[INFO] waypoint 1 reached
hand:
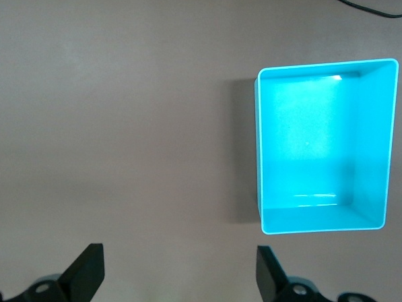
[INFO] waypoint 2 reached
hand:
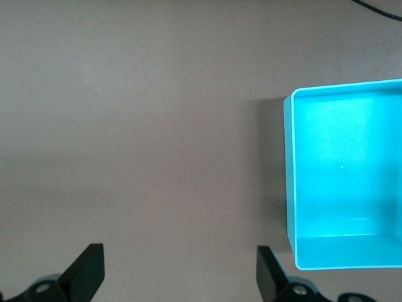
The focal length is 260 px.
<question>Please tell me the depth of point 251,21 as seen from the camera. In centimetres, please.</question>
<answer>50.0</answer>
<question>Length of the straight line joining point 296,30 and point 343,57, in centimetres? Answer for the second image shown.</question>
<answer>10.4</answer>
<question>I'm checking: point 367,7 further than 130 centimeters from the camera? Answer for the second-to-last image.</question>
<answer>No</answer>
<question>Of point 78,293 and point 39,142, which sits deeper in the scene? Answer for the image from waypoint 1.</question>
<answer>point 39,142</answer>
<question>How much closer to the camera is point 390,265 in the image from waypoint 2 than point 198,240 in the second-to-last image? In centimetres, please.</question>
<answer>18.9</answer>
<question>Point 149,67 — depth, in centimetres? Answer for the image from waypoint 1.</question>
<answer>56.4</answer>
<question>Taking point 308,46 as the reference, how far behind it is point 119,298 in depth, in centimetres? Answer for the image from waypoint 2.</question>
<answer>12.5</answer>
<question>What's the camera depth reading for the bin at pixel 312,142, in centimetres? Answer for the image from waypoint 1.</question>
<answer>58.2</answer>
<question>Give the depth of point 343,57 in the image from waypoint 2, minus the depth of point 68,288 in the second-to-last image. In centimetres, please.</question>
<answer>38.6</answer>
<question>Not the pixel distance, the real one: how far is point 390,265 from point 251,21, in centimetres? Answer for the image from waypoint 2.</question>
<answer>51.0</answer>
